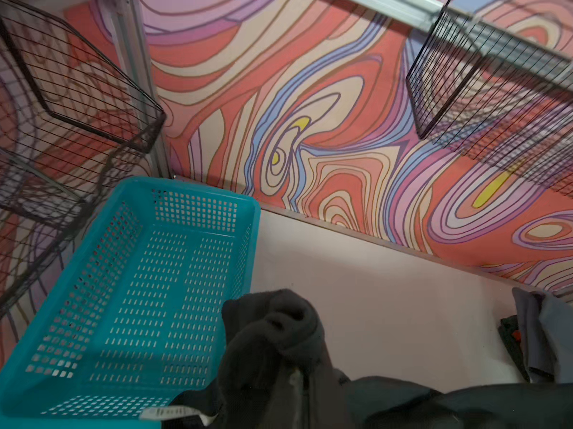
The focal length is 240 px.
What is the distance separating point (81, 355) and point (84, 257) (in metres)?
0.14

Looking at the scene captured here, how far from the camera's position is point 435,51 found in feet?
1.11

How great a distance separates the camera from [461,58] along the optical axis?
1.027 feet

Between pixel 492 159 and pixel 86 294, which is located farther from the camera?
pixel 492 159

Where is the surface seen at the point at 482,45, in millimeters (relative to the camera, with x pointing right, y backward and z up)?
(273, -316, 220)

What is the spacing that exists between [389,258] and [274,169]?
373 millimetres

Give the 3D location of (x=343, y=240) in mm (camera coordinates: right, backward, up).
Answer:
(152, -629, -62)

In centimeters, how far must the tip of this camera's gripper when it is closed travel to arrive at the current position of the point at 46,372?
42.7

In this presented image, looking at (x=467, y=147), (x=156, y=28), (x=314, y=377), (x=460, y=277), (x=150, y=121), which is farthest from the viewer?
(x=460, y=277)

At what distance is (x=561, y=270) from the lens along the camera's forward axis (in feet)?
2.10

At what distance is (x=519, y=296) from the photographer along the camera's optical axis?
55.3cm

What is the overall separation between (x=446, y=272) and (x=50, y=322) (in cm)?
80.7

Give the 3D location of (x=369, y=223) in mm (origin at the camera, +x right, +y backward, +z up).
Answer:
(232, -653, -24)

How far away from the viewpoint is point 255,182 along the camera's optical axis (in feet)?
2.05

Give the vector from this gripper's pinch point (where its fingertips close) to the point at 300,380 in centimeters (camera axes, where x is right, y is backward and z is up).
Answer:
(0.0, 2.5, 0.5)

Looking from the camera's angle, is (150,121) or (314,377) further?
(150,121)

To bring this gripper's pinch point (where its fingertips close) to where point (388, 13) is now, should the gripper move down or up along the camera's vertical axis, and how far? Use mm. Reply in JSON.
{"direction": "up", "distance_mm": 306}

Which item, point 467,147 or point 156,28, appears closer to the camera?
point 156,28

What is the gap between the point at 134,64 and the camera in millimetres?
432

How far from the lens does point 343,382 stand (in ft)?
0.44

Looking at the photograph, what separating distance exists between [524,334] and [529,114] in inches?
17.18

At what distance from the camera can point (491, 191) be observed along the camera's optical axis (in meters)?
0.52

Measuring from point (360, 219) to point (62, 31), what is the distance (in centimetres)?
63.0

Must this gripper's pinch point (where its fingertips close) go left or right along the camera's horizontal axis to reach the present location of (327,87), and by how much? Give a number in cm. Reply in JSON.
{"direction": "right", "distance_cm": 7.1}

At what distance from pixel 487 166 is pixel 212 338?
2.071ft

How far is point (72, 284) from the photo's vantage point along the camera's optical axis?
365 millimetres

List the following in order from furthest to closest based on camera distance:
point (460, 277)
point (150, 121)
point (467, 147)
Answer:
point (460, 277) > point (150, 121) > point (467, 147)
